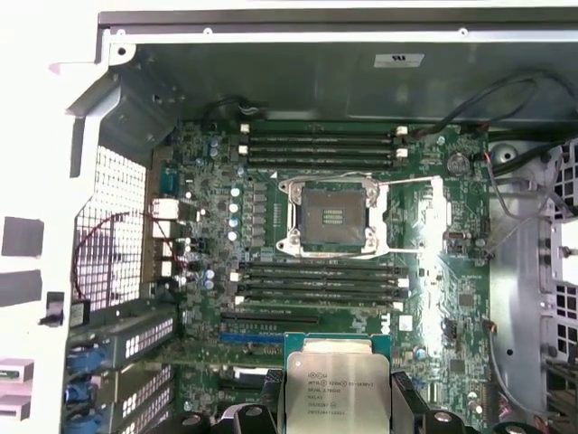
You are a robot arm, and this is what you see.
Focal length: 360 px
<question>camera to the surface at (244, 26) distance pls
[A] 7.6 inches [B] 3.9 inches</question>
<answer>[A] 7.6 inches</answer>
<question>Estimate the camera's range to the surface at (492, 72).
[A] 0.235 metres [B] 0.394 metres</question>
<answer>[A] 0.235 metres</answer>
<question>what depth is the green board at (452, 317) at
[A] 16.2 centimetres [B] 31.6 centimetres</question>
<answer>[B] 31.6 centimetres</answer>
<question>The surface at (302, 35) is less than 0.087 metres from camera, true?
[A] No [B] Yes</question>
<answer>[A] No</answer>
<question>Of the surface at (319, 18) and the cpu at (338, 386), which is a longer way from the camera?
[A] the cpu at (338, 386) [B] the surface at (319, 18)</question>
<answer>[B] the surface at (319, 18)</answer>
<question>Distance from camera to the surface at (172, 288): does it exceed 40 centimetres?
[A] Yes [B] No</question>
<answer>[B] No</answer>
